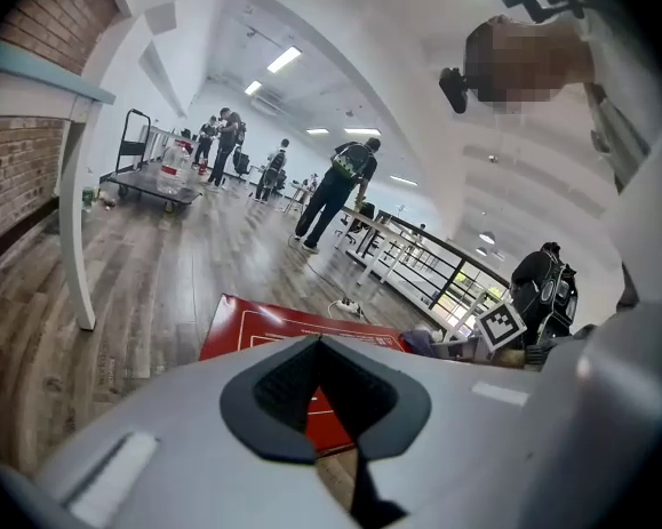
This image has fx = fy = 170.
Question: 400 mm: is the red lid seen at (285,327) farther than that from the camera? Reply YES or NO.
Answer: NO

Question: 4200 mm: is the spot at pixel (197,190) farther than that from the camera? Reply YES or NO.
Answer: NO

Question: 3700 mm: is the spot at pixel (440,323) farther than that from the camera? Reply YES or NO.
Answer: NO

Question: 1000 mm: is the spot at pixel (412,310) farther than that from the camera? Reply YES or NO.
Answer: YES

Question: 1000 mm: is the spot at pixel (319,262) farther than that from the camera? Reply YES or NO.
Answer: YES

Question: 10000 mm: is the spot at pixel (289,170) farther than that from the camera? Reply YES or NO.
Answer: NO

